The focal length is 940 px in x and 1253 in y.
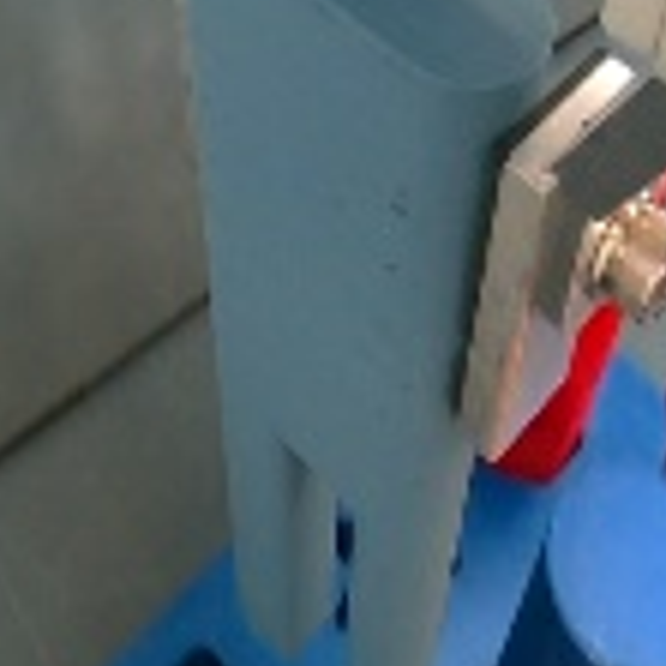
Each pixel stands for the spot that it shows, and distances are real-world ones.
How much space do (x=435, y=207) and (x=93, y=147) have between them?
300mm

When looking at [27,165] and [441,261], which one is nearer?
[441,261]

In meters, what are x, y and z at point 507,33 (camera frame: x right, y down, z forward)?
(0.020, -0.026, 0.111)

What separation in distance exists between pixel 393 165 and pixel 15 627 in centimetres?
28.3

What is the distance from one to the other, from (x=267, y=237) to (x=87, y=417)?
269 mm

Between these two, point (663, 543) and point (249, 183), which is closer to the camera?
point (249, 183)

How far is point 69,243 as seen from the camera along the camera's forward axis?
1.274ft

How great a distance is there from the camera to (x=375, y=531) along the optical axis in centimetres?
16.6

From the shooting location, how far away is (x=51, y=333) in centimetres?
38.7

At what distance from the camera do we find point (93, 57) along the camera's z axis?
388mm

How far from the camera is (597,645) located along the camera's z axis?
19.6 cm

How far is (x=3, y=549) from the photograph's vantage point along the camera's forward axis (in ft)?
1.195

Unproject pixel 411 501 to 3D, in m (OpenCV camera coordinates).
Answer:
(0.013, 0.021, 0.154)

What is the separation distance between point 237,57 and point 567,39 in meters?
0.422

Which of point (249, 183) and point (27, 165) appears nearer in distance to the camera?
point (249, 183)

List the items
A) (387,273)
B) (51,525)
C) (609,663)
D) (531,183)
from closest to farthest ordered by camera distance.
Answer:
(531,183) < (387,273) < (609,663) < (51,525)

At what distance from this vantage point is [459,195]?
4.49 inches

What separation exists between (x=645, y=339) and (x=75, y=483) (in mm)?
256

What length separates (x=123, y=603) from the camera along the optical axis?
356 mm

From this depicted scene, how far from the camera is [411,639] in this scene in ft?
0.614

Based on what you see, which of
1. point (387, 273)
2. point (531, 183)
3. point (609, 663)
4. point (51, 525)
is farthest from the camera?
point (51, 525)

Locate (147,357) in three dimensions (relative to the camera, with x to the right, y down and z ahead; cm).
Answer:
(-8.2, 0.8, 41.2)

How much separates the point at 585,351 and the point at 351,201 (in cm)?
18.2
